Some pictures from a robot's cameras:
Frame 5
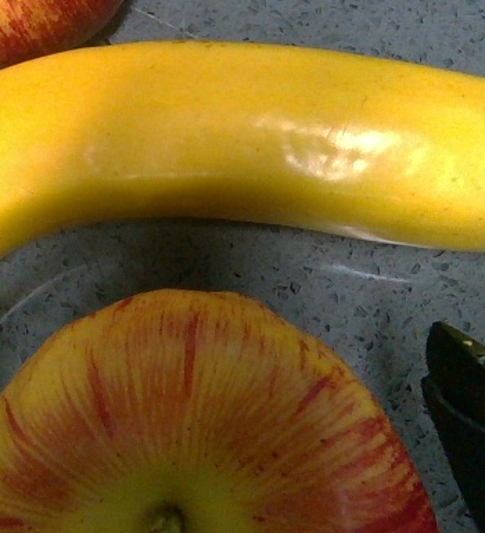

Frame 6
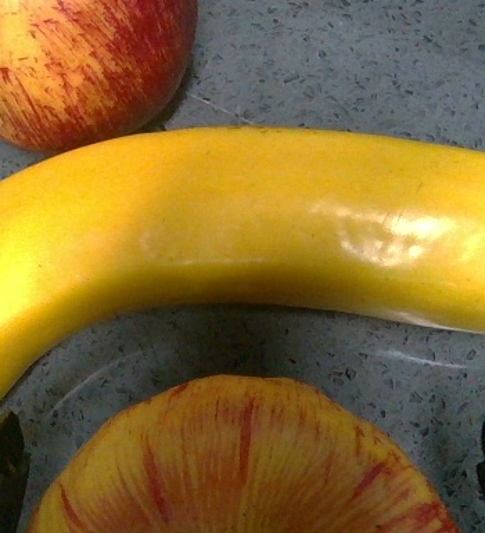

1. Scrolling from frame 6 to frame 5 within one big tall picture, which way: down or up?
Down
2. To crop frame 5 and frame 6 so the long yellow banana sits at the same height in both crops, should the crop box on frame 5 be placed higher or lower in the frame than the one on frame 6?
Higher
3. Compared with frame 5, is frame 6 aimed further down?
No
